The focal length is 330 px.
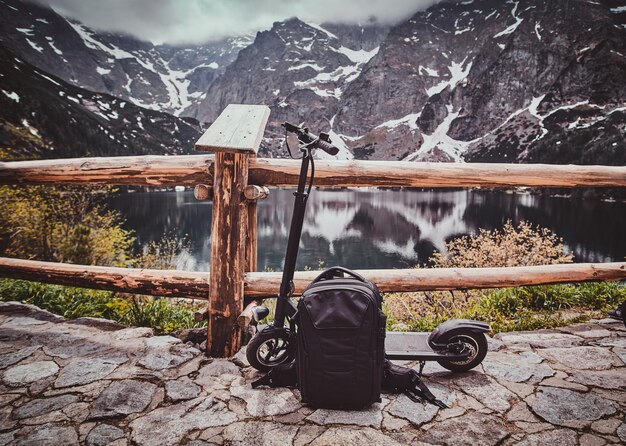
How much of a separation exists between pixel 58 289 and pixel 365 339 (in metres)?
4.18

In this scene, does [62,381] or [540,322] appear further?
[540,322]

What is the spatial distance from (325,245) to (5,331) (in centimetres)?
4629

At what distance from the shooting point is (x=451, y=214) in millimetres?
67250

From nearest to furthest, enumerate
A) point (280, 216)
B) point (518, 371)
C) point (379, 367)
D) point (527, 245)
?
point (379, 367)
point (518, 371)
point (527, 245)
point (280, 216)

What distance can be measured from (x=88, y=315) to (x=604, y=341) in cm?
523

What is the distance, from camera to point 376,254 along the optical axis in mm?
44094

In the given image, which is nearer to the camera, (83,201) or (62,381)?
(62,381)

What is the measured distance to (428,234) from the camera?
52.2 meters

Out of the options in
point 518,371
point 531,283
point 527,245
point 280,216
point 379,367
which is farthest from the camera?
point 280,216

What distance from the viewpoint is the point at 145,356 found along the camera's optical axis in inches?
106

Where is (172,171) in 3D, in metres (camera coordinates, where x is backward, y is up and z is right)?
(-2.88, 0.45, -1.23)

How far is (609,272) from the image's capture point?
326 cm

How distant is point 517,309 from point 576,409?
6.87 feet

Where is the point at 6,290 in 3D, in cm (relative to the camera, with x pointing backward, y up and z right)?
(-410, -84, -383)

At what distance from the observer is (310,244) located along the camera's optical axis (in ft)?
166

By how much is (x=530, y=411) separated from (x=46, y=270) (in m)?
4.23

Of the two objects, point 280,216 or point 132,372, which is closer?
point 132,372

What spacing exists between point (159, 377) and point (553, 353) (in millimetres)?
3146

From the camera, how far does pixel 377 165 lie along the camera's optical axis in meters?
2.93

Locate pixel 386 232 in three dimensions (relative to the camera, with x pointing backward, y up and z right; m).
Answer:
(-57.16, -1.66, 12.82)

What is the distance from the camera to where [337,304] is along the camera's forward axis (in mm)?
1992

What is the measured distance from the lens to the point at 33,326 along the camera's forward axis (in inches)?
126
